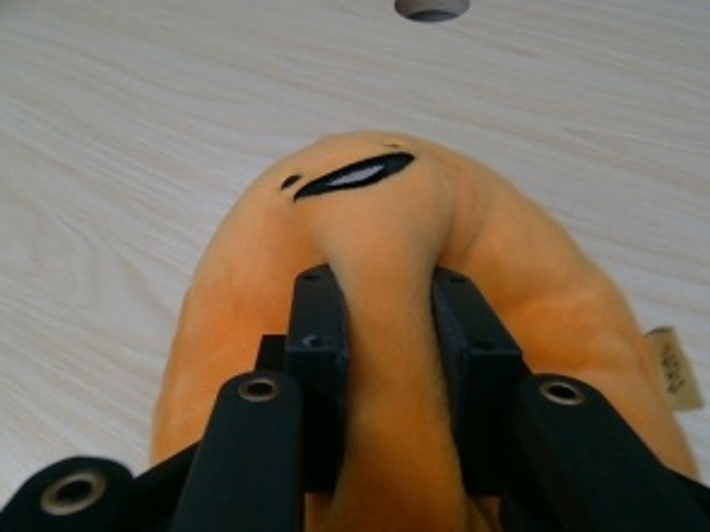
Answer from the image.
> distance from camera to the spot at pixel (63, 309)? No need to be exact.
22cm
> Could you estimate how far the spot at pixel (71, 92) is from the camera? No need to be exact.
31cm
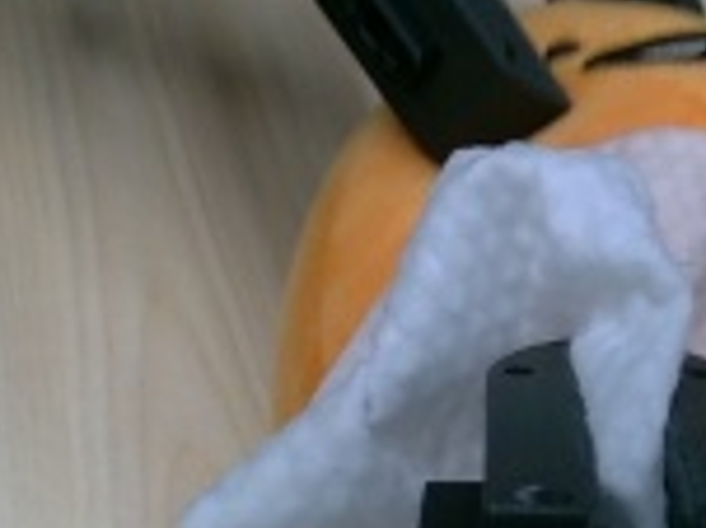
> distance from camera to the spot at pixel (100, 235)? No need to be exact.
24cm
> Could you estimate how far the spot at pixel (194, 352) is from the camera? No need to be exact.
22cm
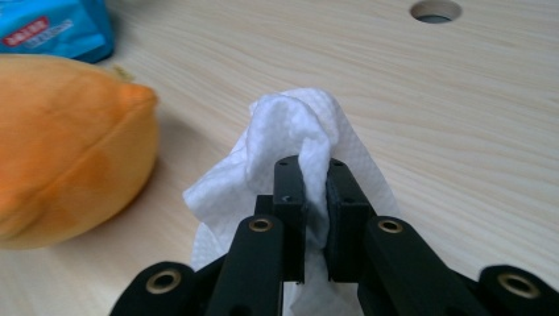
> distance from camera to the spot at pixel (48, 184)? No need to be exact.
14cm
> Could you estimate how far the spot at pixel (369, 285) is from the camera? No need to be exact.
7cm
